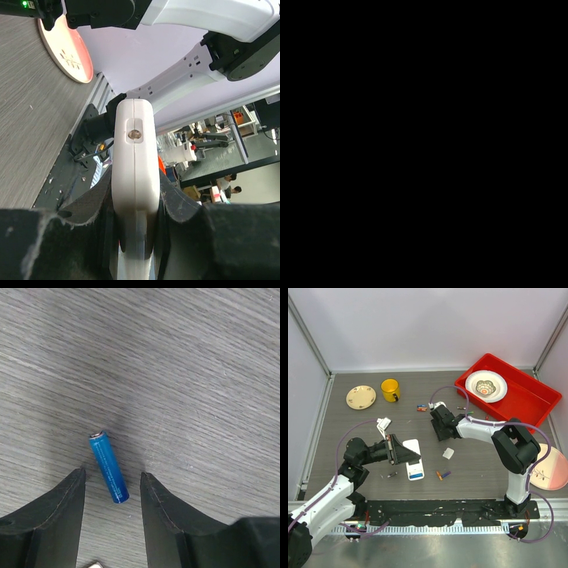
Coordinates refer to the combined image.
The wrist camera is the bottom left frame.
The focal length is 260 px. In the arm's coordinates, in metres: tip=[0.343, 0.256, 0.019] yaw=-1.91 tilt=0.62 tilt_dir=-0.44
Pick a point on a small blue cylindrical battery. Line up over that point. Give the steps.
Small blue cylindrical battery: pixel (108, 468)
Spot straight below the gripper: (112, 476)
Error right in the image ≈ -0.002 m
Error up in the image ≈ 0.007 m
Image right, in the arm's axes = (cos(yaw), sin(yaw)) = (cos(-1.91), sin(-1.91)) = (-0.333, -0.943)
Image up, in the arm's axes = (-sin(yaw), cos(yaw)) = (0.943, -0.333)
Move = error right × image right + error up × image up = -0.002 × (-0.333, -0.943) + 0.007 × (0.943, -0.333) = (0.007, 0.000) m
Target = tip + move = (0.343, 0.256) + (0.007, 0.000) = (0.350, 0.256) m
Length of the move = √(0.007² + 0.000²) = 0.007 m
Lined up already (within 0.02 m)? 0.007 < 0.02, so yes
